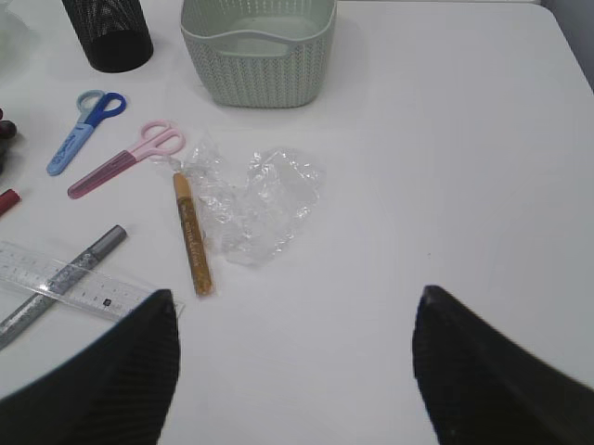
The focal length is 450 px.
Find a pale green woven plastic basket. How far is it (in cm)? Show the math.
Location: (258, 51)
Edges: (190, 53), (329, 53)
Apparent size = 329 - 190 = 139 px
Actual size ≈ 13.5 cm
Depth = focal length × actual size / apparent size = 450 × 13.5 / 139 = 43.7 cm
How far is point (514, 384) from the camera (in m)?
0.07
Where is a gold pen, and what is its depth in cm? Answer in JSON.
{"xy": [195, 246], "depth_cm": 38.1}
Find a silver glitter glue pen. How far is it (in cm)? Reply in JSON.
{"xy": [38, 303], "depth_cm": 35.5}
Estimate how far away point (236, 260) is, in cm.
38.6
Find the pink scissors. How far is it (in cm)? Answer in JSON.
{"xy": [147, 147], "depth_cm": 46.1}
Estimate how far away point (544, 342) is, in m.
0.34
